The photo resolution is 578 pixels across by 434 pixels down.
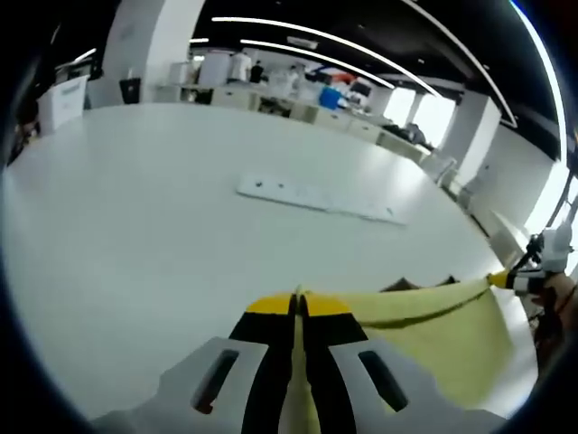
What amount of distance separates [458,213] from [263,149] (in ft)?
2.101

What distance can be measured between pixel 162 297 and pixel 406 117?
6.610m

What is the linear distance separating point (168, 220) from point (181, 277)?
0.073m

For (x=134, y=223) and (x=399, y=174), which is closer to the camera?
(x=134, y=223)

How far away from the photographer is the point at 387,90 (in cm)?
525.4

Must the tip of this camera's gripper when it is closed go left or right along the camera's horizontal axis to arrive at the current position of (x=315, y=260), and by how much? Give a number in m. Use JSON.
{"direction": "right", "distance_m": 0.022}

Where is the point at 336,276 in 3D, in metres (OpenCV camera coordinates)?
(0.039, 0.062, 0.177)

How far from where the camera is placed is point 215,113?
564 millimetres

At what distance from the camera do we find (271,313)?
0.086 m

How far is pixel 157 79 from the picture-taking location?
1.441m

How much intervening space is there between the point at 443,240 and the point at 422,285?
182 mm

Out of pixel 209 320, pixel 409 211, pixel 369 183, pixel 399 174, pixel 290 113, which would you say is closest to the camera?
pixel 209 320

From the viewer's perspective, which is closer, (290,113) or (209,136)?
(209,136)

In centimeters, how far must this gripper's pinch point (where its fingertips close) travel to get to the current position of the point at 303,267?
5.4

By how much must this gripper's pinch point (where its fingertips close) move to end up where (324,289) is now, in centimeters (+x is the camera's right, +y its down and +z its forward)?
(2.8, 1.9, 3.7)

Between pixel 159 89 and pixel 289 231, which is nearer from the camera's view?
pixel 289 231

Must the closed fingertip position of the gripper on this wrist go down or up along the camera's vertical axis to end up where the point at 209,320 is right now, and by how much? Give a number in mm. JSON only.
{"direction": "down", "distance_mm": 27}

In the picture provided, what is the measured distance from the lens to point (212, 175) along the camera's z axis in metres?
0.257

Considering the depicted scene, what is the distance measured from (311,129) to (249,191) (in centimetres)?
51.0

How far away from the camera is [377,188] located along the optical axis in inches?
15.18

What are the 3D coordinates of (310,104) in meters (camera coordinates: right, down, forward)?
(0.148, -1.135, 1.793)

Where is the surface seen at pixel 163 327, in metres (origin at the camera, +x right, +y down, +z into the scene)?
(-0.094, 0.082, 0.093)

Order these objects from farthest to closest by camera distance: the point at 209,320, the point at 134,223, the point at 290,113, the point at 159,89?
the point at 290,113 > the point at 159,89 > the point at 134,223 > the point at 209,320

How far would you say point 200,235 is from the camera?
17.0 centimetres

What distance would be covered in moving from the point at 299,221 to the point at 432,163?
2403 mm

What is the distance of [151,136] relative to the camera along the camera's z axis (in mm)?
320

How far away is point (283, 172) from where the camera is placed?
318 mm
